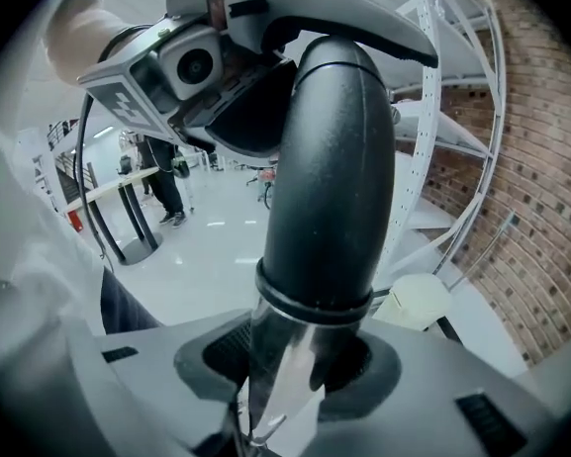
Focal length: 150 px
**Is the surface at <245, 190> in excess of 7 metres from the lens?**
Nope.

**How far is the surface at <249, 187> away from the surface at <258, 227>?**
Just about 1.5 metres.

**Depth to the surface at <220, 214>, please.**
Around 2.1 metres.

